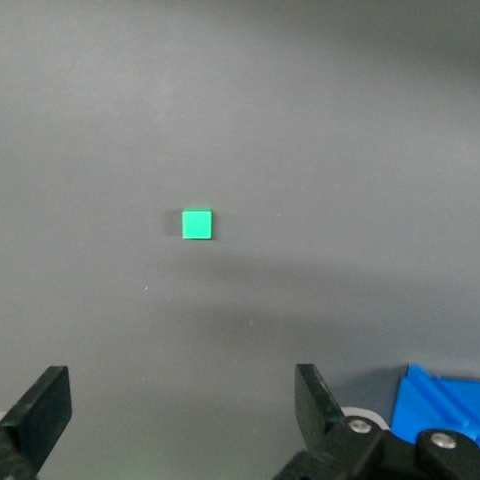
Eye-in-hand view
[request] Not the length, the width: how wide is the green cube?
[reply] 3.9 centimeters
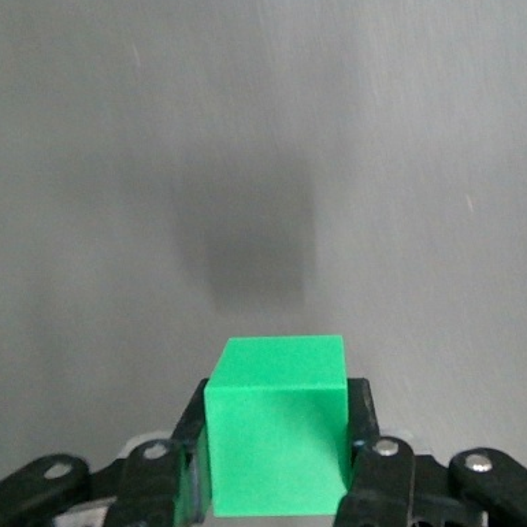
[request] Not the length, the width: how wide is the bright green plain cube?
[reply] 3.4 centimeters
